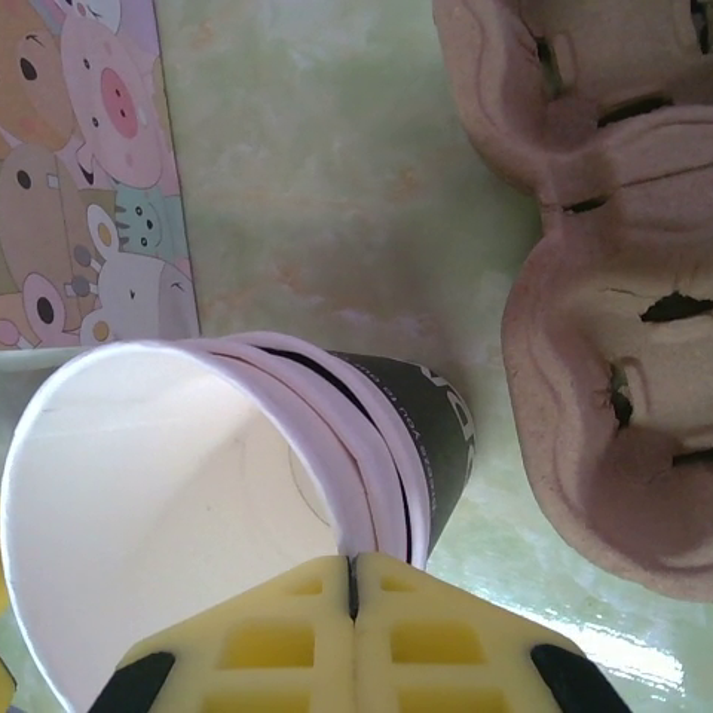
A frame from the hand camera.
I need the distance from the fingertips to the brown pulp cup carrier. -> about 14.4 cm
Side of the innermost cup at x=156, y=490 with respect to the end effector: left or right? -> left
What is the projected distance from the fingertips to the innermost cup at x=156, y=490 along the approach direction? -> about 6.4 cm
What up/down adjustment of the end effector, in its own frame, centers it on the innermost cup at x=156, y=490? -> 3.1 cm down
